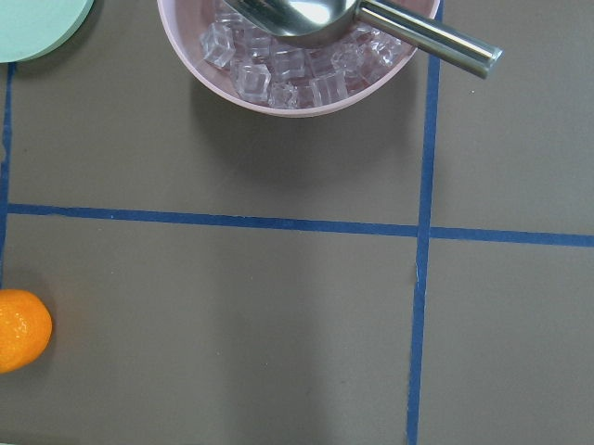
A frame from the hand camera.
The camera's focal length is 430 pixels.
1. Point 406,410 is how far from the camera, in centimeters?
The depth is 38.1 cm.
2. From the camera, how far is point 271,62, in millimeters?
It's 345 mm away.
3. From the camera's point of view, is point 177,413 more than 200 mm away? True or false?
True.
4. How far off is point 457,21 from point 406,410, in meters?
They're about 0.347 m apart.
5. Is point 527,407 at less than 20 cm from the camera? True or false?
False.
